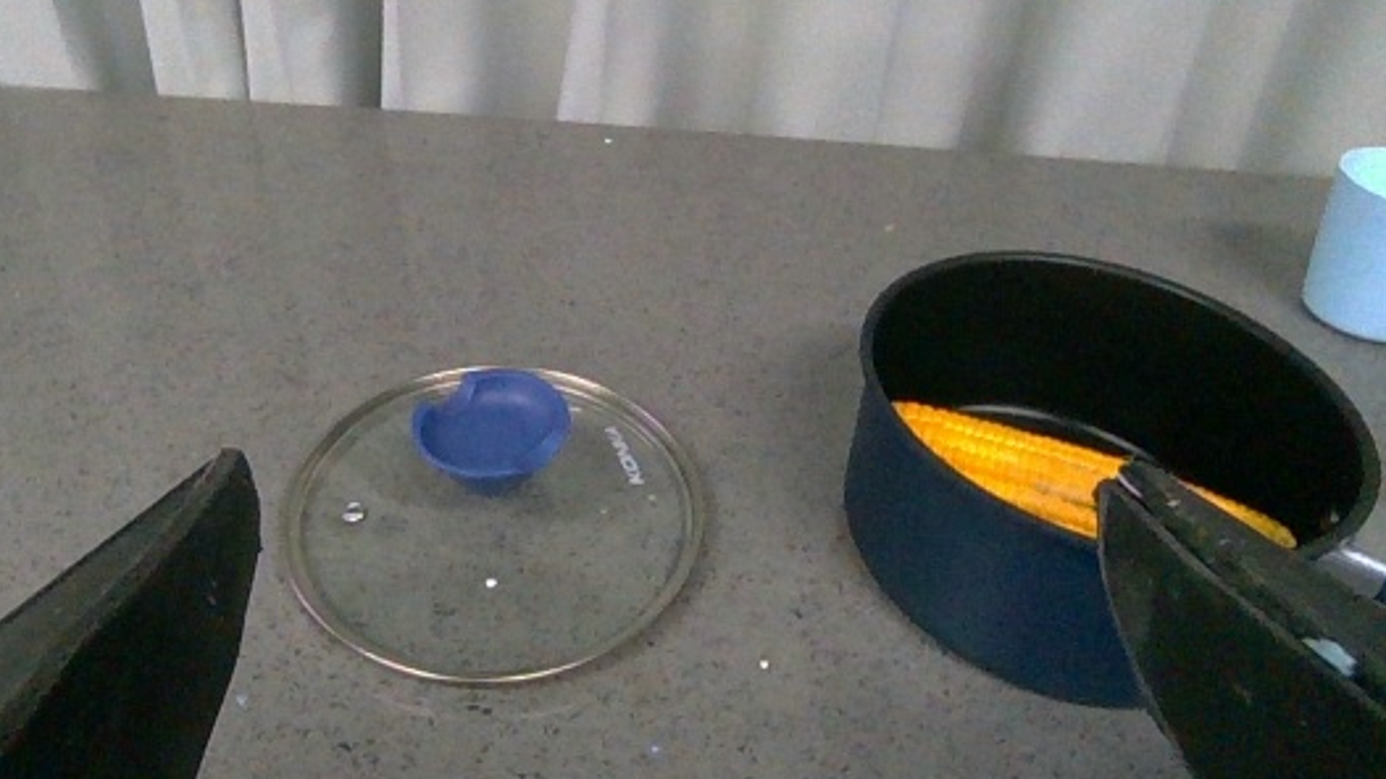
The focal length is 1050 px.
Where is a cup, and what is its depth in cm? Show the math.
Pixel: (1358, 285)
Edge pixels: (1358, 148), (1358, 335)
Size in pixels = 335 − 148 = 187 px
Real size ≈ 9.8 cm
Depth = focal length × real size ÷ size in pixels = 1050 × 9.8 ÷ 187 = 55.0 cm
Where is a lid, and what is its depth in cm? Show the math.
Pixel: (495, 522)
Edge pixels: (282, 526), (700, 526)
Size in pixels = 700 − 282 = 418 px
Real size ≈ 16.7 cm
Depth = focal length × real size ÷ size in pixels = 1050 × 16.7 ÷ 418 = 41.9 cm
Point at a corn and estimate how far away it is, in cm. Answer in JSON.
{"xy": [1042, 475], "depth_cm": 39.9}
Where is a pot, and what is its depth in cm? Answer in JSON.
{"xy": [1090, 351], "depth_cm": 45.1}
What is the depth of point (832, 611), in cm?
38.8
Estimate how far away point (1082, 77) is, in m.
0.686
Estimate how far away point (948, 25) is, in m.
0.681
